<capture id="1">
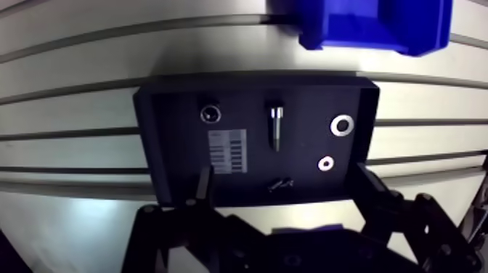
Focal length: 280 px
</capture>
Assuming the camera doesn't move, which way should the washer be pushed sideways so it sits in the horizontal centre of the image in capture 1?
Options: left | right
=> left
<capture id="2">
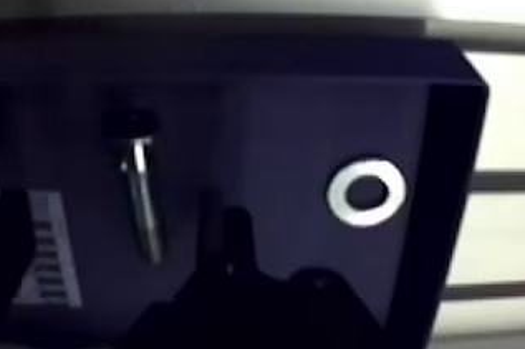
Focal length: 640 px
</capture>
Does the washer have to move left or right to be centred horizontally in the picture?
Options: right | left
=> left
